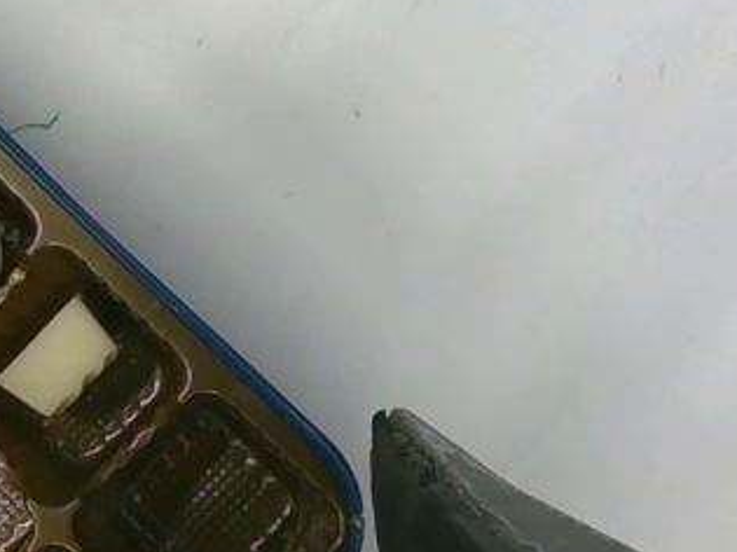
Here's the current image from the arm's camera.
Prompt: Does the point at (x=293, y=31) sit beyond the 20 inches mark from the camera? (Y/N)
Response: N

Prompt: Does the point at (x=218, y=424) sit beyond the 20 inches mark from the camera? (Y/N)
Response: N

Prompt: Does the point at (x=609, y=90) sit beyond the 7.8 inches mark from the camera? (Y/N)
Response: Y

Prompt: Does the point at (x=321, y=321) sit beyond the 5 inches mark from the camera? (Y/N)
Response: Y

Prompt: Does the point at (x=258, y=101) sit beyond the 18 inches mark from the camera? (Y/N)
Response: N

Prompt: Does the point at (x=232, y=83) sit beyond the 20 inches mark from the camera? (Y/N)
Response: N

